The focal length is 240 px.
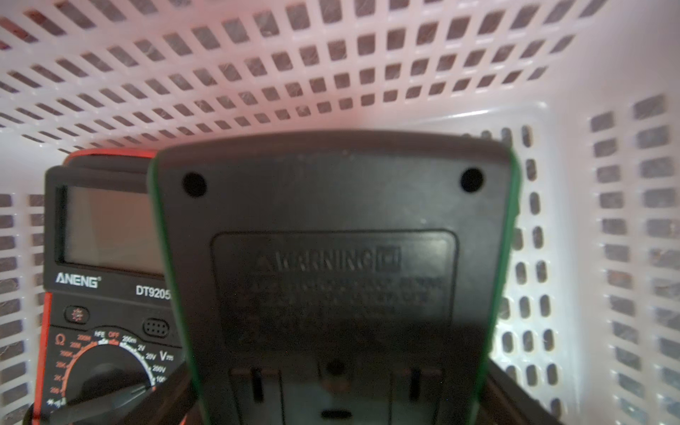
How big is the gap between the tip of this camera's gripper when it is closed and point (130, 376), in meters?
0.097

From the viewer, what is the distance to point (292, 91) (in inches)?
3.89

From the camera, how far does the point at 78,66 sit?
0.261ft

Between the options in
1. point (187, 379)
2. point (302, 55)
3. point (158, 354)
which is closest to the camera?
point (187, 379)

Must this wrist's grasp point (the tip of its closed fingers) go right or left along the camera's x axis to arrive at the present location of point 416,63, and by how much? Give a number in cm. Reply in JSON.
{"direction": "right", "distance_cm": 3.0}

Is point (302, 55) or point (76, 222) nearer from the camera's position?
point (302, 55)

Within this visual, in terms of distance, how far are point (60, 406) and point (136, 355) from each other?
0.149ft

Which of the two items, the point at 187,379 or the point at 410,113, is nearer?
the point at 187,379

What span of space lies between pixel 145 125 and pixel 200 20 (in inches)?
2.54

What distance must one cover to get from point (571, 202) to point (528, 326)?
60 mm

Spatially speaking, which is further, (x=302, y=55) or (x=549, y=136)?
(x=549, y=136)

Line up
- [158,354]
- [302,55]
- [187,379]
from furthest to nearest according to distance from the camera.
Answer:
[158,354], [302,55], [187,379]

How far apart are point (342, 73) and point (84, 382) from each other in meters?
0.173

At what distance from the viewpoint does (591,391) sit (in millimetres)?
111

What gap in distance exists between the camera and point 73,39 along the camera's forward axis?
0.233 ft

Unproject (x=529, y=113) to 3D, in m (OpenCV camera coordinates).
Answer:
(0.095, -0.043, 0.117)

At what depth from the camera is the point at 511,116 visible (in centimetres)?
11.9

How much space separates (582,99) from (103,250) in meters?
0.220

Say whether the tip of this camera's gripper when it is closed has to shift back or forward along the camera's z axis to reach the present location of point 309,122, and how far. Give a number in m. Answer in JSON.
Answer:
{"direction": "forward", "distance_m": 0.024}

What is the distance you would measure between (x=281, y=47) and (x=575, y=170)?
0.443 ft

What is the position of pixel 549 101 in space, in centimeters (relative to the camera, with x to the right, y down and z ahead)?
(9.9, -4.6, 11.0)

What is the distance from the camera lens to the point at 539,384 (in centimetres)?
11.9

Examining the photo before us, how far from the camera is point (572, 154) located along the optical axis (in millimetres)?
109

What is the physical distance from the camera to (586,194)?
0.106m

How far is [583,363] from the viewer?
113mm

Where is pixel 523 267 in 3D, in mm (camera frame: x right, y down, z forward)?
(94, 28, 119)

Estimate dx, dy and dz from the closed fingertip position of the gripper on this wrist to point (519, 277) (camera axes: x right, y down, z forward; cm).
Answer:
(9.1, -1.8, 2.5)
